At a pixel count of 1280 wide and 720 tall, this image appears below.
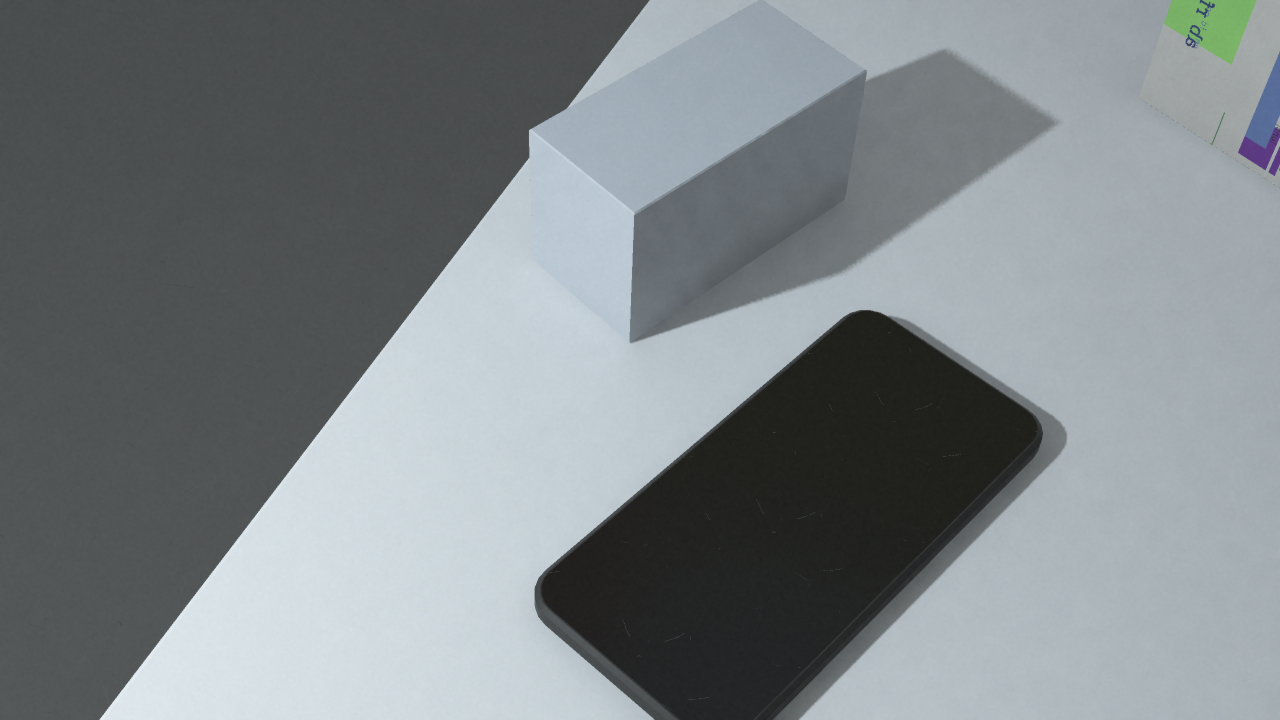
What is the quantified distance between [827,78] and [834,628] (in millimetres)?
179

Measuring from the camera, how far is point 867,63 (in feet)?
2.046

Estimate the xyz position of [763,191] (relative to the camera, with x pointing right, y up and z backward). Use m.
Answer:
(0.040, 0.054, -0.532)

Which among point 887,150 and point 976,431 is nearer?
point 976,431

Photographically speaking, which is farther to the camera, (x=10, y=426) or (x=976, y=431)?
(x=10, y=426)

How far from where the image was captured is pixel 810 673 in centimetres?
44.8

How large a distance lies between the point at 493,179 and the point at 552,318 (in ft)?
3.697

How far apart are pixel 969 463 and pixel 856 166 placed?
13.8 centimetres

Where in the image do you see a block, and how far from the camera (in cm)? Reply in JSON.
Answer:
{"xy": [692, 166], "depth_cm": 50.0}

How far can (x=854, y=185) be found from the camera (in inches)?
22.87

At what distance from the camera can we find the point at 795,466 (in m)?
0.491

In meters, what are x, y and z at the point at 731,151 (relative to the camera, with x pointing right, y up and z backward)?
(0.028, 0.064, -0.504)

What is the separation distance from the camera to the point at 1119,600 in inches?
18.66

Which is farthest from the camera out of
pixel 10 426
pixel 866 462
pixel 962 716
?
pixel 10 426

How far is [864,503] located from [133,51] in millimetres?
1454

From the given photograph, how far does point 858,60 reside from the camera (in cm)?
62.5

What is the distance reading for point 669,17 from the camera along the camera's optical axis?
0.638 metres

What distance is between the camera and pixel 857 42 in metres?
0.632
